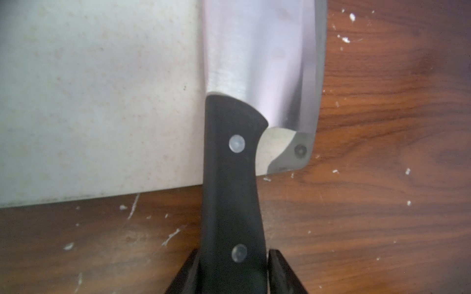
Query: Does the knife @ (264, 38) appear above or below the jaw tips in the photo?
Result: above
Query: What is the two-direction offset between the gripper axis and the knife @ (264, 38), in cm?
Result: right by 1.6, then up by 10.2
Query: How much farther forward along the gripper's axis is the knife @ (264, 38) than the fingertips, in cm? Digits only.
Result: 4.9
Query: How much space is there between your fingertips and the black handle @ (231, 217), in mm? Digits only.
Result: 28
